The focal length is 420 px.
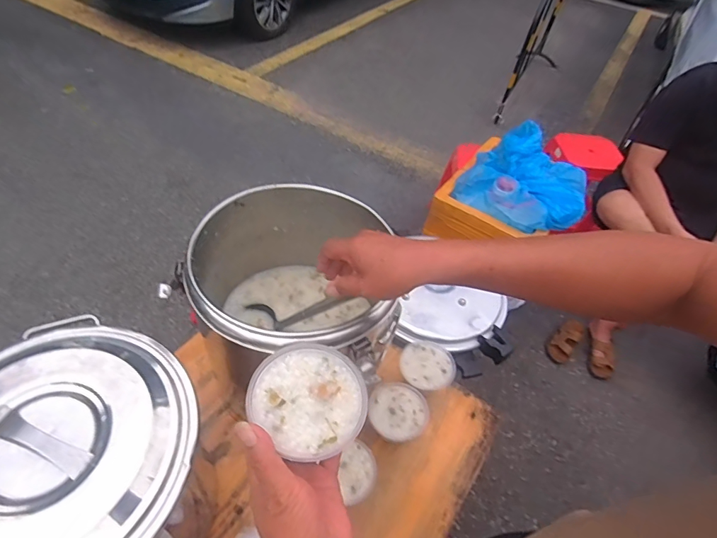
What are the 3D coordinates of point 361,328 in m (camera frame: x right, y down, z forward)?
(0.003, 0.082, 0.574)

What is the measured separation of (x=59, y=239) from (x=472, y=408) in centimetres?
214.2

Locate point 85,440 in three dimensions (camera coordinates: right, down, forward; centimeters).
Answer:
(-29.9, 18.8, 44.5)

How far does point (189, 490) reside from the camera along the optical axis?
0.637 meters

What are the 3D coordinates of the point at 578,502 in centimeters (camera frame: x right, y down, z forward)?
(77.4, 82.3, 152.3)

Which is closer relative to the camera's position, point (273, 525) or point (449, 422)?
point (273, 525)

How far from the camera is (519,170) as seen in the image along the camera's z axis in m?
1.228

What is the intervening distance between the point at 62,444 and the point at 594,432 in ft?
6.141

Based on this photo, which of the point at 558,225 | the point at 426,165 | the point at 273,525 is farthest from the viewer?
the point at 426,165

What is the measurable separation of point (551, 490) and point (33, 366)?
64.98 inches

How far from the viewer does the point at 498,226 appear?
1175mm

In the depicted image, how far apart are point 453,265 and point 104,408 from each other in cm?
42.5

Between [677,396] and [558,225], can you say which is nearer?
[558,225]

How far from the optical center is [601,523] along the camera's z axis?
1.147 feet

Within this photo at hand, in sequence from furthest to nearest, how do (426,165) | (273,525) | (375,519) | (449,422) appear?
(426,165), (449,422), (375,519), (273,525)

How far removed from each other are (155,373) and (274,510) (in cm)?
26.6

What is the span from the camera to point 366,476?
0.698 meters

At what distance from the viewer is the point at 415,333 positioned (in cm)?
94.5

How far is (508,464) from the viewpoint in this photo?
5.190ft

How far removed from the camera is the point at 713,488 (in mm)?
287

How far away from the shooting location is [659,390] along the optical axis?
1.848 metres

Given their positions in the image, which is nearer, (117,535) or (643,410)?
(117,535)

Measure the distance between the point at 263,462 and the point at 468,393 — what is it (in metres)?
0.647
